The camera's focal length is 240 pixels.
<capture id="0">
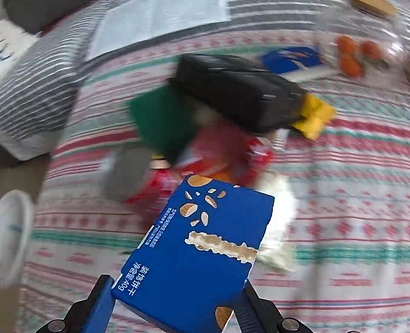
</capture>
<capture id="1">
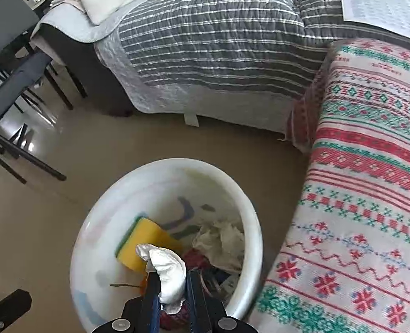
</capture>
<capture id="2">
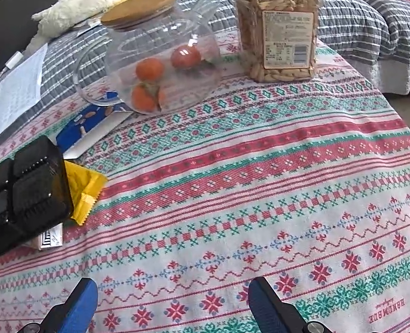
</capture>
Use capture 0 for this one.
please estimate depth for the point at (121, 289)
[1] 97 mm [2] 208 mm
1
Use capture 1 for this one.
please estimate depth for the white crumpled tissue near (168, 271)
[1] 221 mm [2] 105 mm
2
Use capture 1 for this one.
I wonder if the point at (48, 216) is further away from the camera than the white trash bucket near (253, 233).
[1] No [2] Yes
2
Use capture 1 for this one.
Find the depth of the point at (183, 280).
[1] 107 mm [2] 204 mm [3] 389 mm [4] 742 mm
1
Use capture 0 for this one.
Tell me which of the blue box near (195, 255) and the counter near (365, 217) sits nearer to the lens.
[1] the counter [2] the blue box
2
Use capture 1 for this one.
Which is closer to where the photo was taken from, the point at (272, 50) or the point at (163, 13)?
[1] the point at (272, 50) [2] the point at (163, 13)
1
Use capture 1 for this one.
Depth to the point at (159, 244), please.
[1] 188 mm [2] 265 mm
2
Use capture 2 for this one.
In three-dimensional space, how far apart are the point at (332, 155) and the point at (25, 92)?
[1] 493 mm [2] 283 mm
1
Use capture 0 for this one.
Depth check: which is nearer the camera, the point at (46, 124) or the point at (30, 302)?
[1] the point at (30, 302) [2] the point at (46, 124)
1
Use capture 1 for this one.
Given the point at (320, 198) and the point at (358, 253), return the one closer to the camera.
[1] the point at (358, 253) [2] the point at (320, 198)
1
